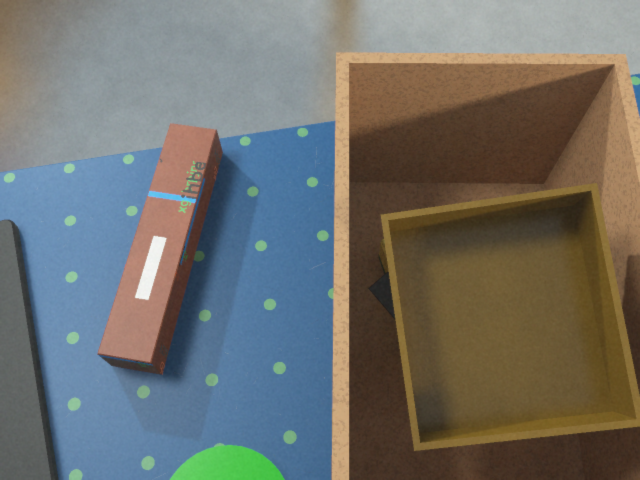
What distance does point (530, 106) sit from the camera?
502mm

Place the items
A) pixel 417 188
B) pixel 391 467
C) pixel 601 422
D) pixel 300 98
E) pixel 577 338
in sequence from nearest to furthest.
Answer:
1. pixel 601 422
2. pixel 577 338
3. pixel 391 467
4. pixel 417 188
5. pixel 300 98

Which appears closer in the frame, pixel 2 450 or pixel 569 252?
pixel 569 252

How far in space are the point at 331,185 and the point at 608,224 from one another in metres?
0.246

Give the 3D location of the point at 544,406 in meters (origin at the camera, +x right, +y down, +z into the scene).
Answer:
(0.138, 0.102, 0.409)

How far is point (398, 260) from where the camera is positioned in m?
0.434

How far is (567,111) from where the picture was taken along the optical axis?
507 mm

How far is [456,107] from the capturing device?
505 millimetres

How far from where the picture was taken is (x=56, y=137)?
5.100ft

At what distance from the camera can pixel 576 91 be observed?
485mm

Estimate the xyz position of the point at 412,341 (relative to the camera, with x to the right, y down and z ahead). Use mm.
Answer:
(59, 65, 425)

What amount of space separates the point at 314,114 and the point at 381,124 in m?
1.066

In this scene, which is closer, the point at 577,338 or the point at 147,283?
the point at 577,338

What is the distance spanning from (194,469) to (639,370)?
323 millimetres

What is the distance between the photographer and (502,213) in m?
0.423

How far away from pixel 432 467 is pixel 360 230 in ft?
0.677

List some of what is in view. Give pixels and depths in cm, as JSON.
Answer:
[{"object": "box", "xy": [162, 251], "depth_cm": 54.6}]

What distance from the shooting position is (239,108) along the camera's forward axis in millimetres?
1581
